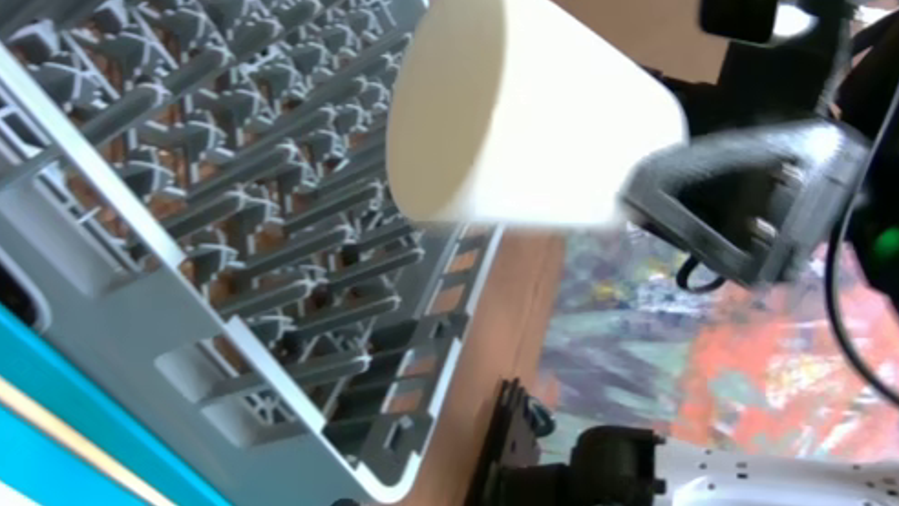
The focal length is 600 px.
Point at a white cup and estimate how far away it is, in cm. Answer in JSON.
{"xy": [528, 117], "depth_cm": 16.6}
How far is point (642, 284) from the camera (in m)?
1.057
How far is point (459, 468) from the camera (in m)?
0.555
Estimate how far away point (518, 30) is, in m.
0.161
